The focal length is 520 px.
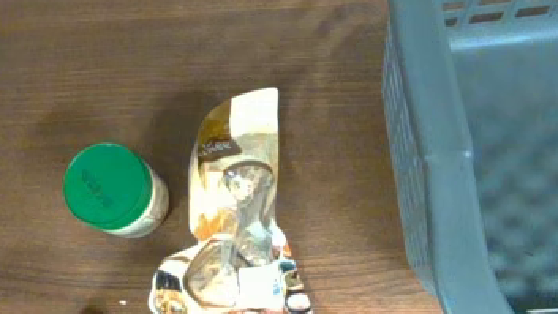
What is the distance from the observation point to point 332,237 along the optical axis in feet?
1.475

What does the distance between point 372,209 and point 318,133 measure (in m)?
0.084

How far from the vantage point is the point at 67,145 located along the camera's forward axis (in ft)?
1.596

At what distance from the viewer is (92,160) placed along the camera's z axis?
15.44 inches

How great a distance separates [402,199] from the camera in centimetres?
42.4

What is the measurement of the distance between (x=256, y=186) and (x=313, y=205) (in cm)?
5.9

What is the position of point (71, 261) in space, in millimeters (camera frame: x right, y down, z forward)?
(-191, 96, 455)

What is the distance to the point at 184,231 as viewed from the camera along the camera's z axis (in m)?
0.457

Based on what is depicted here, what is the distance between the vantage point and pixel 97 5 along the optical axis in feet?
1.734

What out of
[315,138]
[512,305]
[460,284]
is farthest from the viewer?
[315,138]

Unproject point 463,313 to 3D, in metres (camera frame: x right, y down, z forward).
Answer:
(0.062, 0.053, 0.179)

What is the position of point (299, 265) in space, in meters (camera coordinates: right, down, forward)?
(0.017, 0.095, 0.445)

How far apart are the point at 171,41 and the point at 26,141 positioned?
176 millimetres

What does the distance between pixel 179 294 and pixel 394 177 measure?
0.693 ft

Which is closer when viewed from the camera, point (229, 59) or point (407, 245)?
point (407, 245)

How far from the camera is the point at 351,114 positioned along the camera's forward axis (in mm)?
480

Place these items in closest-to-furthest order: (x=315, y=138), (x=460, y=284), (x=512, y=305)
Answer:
(x=460, y=284) → (x=512, y=305) → (x=315, y=138)

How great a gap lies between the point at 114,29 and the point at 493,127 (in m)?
0.372

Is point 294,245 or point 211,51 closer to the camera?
point 294,245

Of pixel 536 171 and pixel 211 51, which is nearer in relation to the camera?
pixel 536 171

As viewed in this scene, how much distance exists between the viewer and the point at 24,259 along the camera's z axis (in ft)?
1.500

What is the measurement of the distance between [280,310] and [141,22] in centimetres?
31.6

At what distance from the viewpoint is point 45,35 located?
0.523m
